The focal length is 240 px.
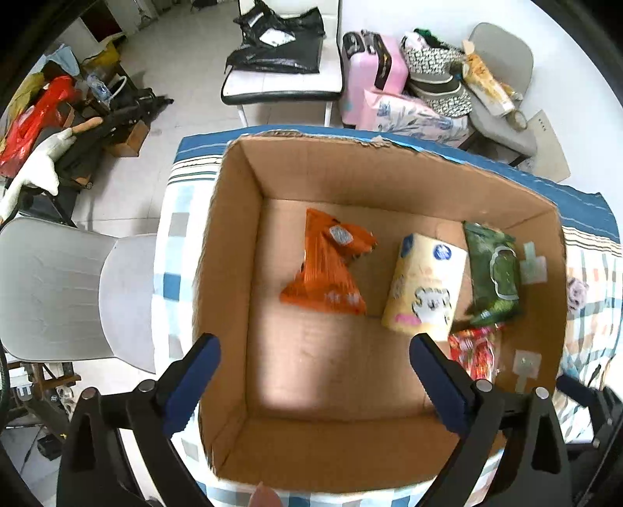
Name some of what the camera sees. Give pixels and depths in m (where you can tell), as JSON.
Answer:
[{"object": "white bear", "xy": [423, 292], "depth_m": 0.201}, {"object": "pink suitcase", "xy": [372, 70], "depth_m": 0.639}, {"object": "orange snack bag", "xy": [327, 269], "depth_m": 0.190}, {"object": "grey chair", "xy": [58, 289]}, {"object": "green packet", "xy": [493, 273], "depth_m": 0.205}, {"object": "red flowered packet", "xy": [473, 351], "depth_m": 0.204}]

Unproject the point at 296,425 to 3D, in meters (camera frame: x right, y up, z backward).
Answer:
(-0.018, -0.167, -0.210)

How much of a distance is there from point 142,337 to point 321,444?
0.594m

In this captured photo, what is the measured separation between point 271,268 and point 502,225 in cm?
29.5

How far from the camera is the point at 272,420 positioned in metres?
0.214

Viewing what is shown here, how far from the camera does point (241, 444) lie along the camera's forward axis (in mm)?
164

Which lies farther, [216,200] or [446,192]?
[446,192]

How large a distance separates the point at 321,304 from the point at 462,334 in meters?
0.155

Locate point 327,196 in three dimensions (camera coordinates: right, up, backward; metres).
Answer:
(0.014, 0.070, -0.234)

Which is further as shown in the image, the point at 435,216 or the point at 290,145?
the point at 435,216

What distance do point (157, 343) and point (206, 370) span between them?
0.721 feet

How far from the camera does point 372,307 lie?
240 millimetres

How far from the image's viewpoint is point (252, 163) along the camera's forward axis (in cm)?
18.0

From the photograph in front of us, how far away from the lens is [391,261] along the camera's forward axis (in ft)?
0.808

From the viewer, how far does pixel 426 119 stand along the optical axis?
2.440 ft

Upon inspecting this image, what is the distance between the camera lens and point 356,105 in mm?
793

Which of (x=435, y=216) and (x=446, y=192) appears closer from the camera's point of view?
(x=446, y=192)

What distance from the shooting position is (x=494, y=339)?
0.212 meters
